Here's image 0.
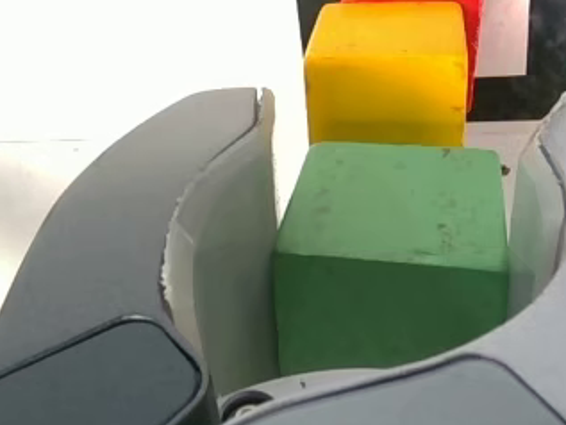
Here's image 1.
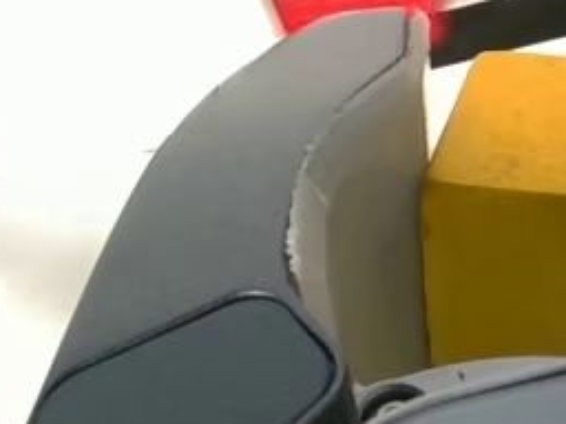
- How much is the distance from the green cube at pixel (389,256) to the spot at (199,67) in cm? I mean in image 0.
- about 17.1cm
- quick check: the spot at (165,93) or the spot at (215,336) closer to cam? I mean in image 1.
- the spot at (215,336)
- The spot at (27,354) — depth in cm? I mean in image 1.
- about 39.4cm
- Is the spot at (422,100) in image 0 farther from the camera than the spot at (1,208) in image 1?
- no
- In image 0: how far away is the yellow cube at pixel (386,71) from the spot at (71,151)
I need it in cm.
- about 17.4cm
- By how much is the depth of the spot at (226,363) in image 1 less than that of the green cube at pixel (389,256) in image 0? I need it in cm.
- 4.2cm
